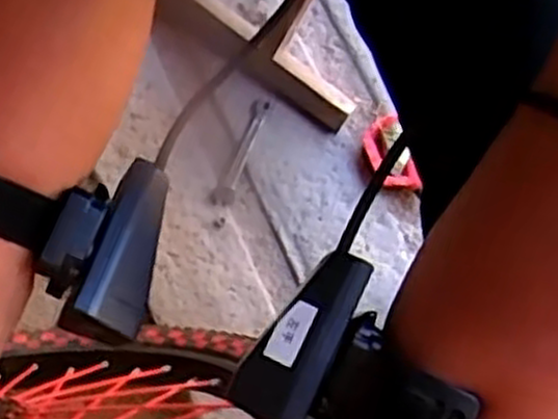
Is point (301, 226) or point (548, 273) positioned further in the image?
point (301, 226)

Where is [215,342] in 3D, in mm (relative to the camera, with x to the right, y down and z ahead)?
(-42, 87, 546)

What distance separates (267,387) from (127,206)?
8.8cm

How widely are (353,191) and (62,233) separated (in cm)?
54.2

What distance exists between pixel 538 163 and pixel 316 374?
10.9 cm

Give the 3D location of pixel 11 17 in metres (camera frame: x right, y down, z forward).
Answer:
(-0.096, -0.069, 0.287)

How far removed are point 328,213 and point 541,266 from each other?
0.551m

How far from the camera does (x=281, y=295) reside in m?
0.821

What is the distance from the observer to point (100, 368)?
0.743 metres

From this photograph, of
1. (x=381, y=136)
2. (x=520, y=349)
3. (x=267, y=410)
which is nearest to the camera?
(x=520, y=349)

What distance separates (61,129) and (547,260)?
0.584 ft

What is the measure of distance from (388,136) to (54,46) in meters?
0.562

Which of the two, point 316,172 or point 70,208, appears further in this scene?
point 316,172

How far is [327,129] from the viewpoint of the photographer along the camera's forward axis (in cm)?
84.7

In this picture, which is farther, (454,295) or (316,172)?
(316,172)

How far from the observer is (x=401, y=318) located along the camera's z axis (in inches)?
12.10

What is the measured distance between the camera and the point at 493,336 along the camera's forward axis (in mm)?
275

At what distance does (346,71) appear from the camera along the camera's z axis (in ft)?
2.867

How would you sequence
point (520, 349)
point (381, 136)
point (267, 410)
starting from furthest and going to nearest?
point (381, 136) > point (267, 410) > point (520, 349)

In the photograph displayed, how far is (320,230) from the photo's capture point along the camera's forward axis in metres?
0.825

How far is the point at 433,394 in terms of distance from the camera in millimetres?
280

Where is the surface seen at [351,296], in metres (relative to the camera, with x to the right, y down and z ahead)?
(0.027, 0.032, 0.310)

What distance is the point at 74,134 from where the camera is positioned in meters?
0.310
